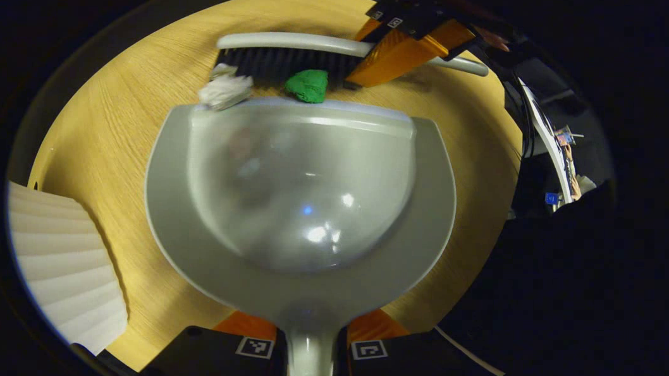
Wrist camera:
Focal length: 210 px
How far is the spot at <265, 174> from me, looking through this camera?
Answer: 15.6 cm or so.
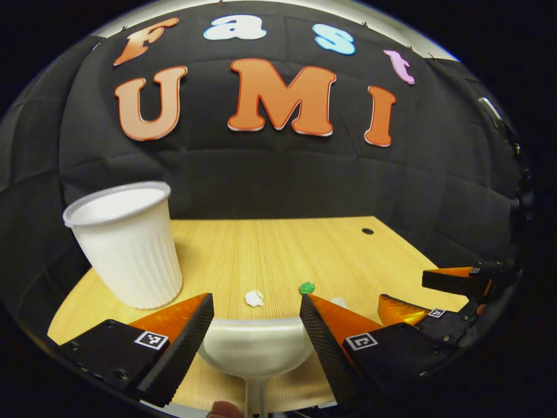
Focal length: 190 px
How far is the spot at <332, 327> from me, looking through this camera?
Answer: 8.1 cm or so.
